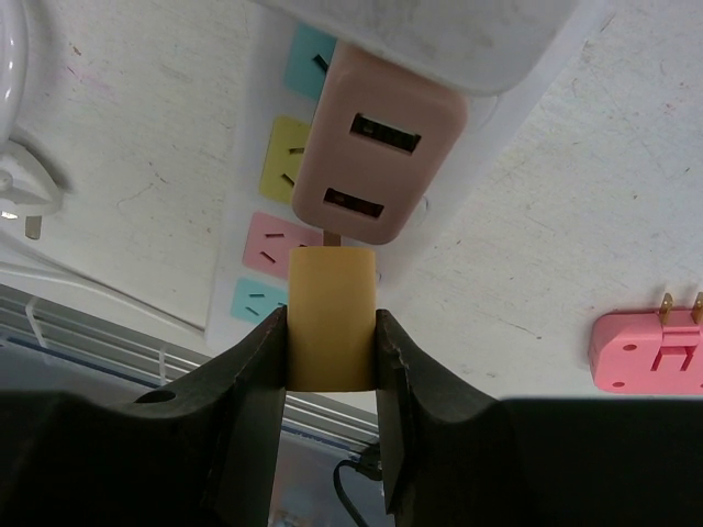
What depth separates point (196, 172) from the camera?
18.9 centimetres

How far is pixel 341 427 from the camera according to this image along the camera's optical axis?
0.379 meters

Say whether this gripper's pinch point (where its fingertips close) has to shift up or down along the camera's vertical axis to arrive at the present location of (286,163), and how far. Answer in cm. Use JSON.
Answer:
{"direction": "up", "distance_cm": 5.1}

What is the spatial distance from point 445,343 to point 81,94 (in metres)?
0.216

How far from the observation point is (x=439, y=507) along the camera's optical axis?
2.41 inches

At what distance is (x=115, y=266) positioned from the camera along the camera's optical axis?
0.252 metres

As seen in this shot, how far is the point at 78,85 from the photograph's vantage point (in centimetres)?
16.5

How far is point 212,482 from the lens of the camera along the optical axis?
0.222 feet

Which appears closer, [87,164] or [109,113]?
[109,113]

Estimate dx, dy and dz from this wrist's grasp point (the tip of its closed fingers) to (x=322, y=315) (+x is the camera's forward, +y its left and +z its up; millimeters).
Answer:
(-26, 2, 3)

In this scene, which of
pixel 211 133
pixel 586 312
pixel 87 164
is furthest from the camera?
pixel 586 312

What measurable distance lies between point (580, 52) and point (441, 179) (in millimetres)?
62

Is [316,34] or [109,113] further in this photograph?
[109,113]

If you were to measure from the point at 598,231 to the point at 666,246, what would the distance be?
0.029 meters

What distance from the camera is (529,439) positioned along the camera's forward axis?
33 mm

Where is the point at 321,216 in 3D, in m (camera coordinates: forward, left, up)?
(0.094, 0.007, 0.012)

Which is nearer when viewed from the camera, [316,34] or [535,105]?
[316,34]

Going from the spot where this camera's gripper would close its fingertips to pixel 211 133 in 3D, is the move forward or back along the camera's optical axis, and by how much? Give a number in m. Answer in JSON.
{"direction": "forward", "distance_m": 0.022}

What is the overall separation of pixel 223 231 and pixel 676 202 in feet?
0.573

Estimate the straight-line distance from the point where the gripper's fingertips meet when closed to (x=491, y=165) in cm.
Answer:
8.3

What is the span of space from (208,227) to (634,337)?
0.212 meters

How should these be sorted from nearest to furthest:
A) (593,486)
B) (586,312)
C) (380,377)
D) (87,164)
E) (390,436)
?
(593,486) < (390,436) < (380,377) < (87,164) < (586,312)

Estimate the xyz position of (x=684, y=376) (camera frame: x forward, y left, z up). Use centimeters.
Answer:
(21.5, -16.8, -5.4)

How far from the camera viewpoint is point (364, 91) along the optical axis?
0.233 feet

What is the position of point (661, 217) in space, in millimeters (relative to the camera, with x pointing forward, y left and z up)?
(168, -122, 21)

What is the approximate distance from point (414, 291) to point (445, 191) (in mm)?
66

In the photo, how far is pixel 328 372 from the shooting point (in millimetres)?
124
